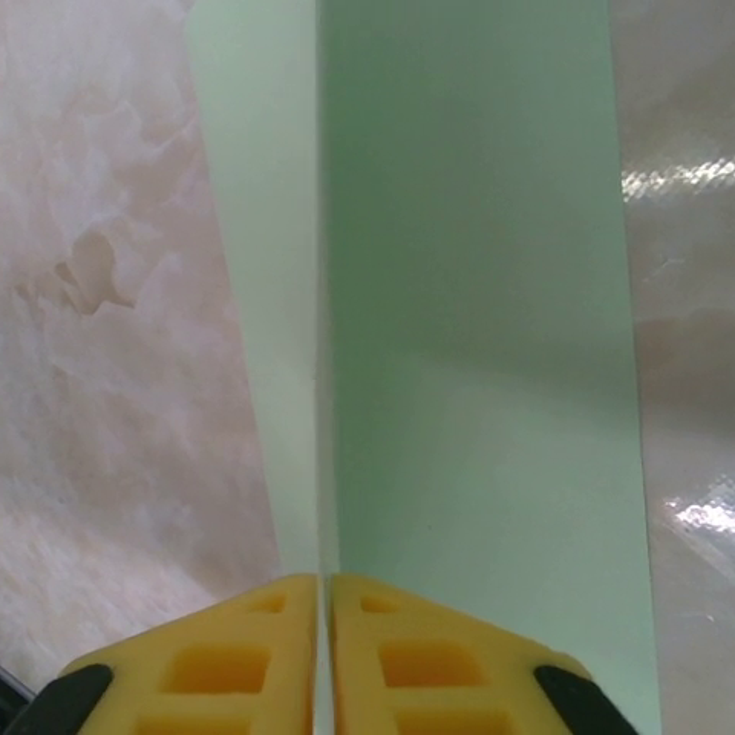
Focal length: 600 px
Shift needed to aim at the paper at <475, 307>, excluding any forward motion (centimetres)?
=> 3.0 cm right and 3.2 cm up
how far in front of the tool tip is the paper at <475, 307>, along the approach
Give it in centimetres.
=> About 4.6 cm
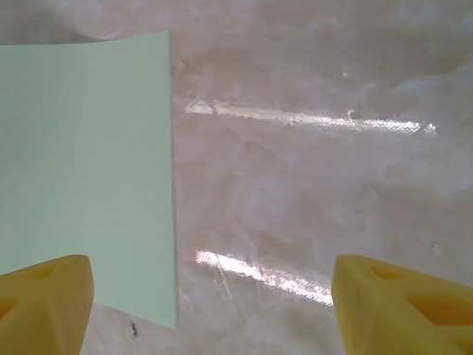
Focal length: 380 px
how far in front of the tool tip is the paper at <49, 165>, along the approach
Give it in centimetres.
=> About 19.1 cm
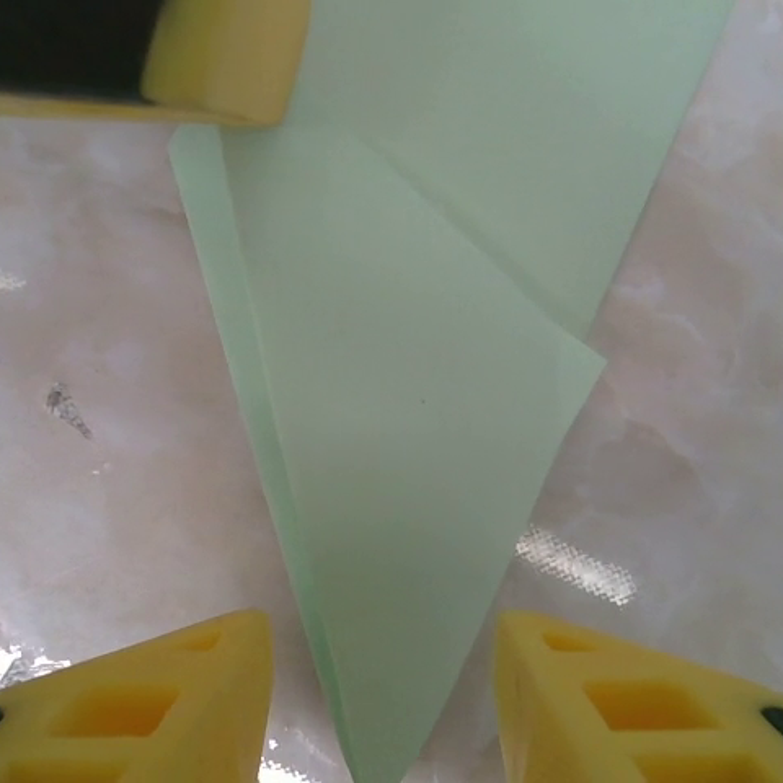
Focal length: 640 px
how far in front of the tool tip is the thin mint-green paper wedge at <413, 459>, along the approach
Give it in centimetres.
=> About 4.5 cm
